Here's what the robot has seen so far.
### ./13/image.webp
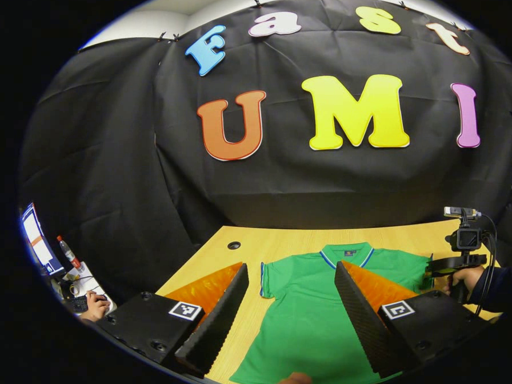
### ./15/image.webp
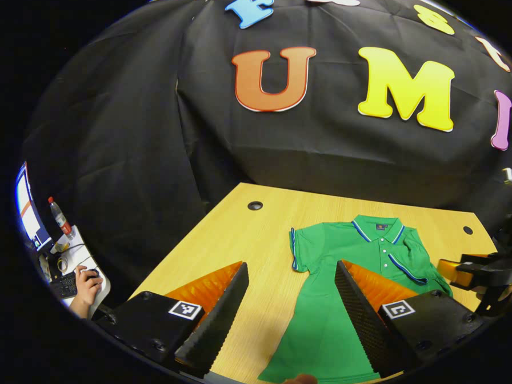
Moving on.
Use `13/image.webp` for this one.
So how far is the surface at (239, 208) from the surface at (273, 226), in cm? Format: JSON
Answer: {"result_cm": 17.1}
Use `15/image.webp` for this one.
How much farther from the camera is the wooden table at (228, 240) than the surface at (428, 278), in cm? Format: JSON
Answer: {"result_cm": 27.1}
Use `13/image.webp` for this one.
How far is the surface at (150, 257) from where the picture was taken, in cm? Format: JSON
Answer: {"result_cm": 75.6}
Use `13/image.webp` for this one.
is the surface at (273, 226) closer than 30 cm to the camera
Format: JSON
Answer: {"result": false}
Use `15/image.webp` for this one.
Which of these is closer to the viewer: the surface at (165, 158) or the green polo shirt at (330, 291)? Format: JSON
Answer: {"result": "green polo shirt at (330, 291)"}
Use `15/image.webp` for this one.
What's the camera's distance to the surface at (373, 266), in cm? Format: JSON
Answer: {"result_cm": 34.4}
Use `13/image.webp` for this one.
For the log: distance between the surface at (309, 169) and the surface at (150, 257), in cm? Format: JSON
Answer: {"result_cm": 86.9}
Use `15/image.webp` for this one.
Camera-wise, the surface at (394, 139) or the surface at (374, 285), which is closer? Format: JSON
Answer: {"result": "surface at (374, 285)"}
